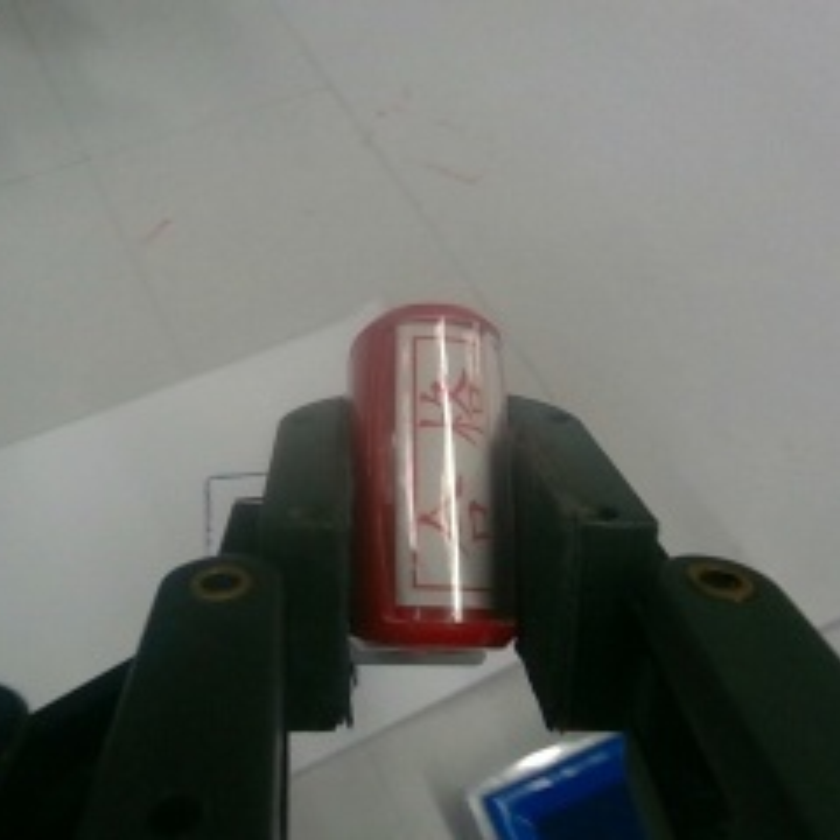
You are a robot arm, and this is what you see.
1. What size is the red cylindrical stamp located at [432, 586] along its longest edge? (in mm) Digits only.
41
2. How wide is the red cylindrical stamp located at [432, 586], for grasping purposes? (in mm) Digits only.
17
3. How far back from the lens is the red cylindrical stamp located at [432, 586]? (in mm) Digits only.
85
